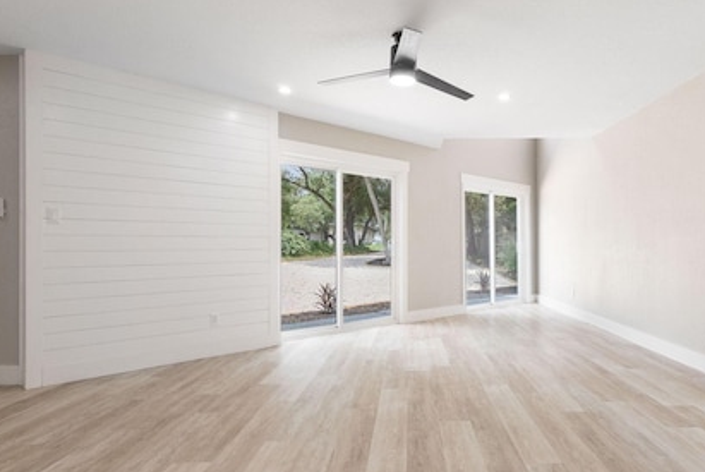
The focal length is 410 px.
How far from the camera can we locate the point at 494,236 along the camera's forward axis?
22.2 feet

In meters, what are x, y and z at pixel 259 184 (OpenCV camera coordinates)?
(-0.90, -0.53, 4.65)

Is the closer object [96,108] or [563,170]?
[96,108]

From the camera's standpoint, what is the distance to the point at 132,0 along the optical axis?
281 centimetres

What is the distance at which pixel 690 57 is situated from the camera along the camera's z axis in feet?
9.18

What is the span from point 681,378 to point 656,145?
7.36 feet

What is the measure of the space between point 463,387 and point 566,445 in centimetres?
106

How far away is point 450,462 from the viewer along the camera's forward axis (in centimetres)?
190

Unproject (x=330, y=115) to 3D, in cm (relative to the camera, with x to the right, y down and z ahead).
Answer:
(-18, -136, 487)

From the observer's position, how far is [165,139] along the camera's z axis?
421 centimetres

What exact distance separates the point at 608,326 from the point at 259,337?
4.05m

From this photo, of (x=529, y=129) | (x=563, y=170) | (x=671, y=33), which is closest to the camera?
(x=671, y=33)

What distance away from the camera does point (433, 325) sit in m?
5.48

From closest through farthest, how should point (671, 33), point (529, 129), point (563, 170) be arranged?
point (671, 33) < point (529, 129) < point (563, 170)

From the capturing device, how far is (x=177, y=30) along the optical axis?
3.14 m

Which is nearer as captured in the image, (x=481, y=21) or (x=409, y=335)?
(x=481, y=21)

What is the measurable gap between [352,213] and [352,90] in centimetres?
178

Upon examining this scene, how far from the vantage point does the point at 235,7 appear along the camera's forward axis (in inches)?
109

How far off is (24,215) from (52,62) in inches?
47.7

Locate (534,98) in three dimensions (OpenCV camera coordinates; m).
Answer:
(1.83, -1.36, 3.86)

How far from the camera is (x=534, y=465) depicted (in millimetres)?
1789

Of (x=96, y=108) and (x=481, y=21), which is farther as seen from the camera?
(x=96, y=108)

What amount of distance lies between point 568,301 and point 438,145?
3055 mm
